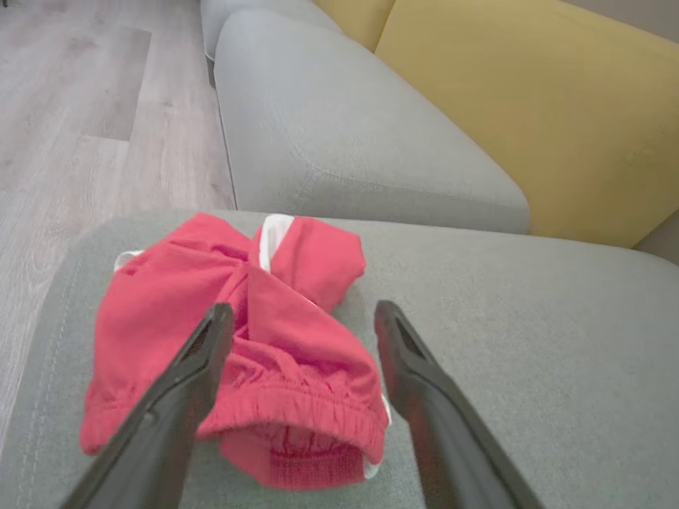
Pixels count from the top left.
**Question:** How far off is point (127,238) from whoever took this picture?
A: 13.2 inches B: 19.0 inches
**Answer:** A

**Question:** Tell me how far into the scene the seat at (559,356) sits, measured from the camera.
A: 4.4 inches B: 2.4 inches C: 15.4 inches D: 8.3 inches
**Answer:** C

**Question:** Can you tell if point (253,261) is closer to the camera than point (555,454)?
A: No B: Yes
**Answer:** B

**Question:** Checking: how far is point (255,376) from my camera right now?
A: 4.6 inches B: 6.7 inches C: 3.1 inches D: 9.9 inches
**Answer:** B

